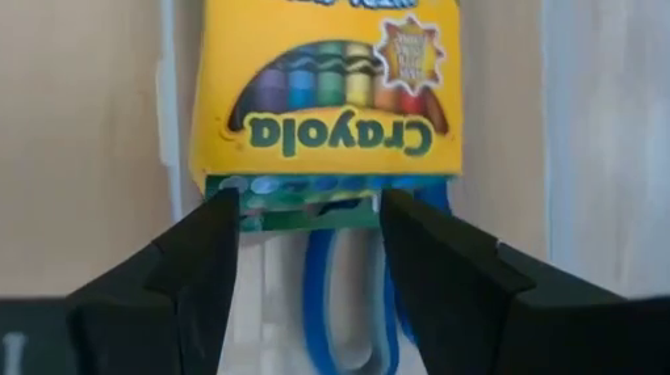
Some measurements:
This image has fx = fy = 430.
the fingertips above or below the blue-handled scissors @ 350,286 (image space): Above
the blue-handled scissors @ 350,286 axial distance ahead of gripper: 2.9 cm
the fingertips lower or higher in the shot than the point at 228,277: Higher
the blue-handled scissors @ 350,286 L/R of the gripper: Right
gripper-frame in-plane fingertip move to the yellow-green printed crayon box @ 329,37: Right: 0.4 cm, then up: 4.2 cm
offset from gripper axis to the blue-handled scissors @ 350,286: Right: 1.7 cm, then down: 4.7 cm
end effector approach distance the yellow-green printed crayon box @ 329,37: 1.9 cm
